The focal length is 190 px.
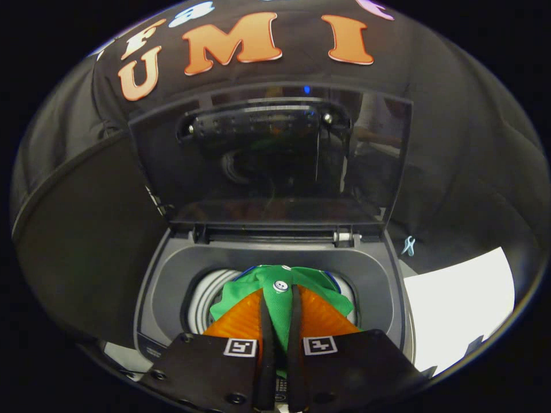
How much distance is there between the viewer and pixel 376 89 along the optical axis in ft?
1.577

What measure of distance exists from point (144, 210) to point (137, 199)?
1.24 inches

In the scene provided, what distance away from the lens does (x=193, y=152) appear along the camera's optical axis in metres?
0.230

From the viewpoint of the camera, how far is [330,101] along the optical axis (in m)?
0.168

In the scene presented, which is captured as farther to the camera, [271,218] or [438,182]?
[438,182]

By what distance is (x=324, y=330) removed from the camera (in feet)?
0.244

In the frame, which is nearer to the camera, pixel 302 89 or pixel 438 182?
pixel 302 89

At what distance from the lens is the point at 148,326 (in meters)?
0.183

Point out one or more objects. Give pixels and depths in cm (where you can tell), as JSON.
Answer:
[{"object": "small round white button", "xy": [280, 285]}, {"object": "flat white sheet", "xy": [460, 298]}, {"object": "drum", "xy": [207, 298]}, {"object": "washing machine", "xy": [161, 287], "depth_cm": 25.4}, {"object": "lid", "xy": [276, 161], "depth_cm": 22.9}]

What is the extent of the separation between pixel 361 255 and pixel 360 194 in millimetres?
115

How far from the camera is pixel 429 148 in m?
0.562

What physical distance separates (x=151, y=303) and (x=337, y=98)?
41.9 centimetres

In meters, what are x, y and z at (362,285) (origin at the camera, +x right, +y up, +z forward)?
(0.152, -0.158, 0.276)

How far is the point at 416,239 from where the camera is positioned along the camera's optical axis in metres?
0.868

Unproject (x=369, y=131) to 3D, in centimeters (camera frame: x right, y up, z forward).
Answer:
(11.1, 10.4, 18.7)

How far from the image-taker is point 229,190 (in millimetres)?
268

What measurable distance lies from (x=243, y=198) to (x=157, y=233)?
23.4cm

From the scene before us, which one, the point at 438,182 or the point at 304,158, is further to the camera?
the point at 438,182
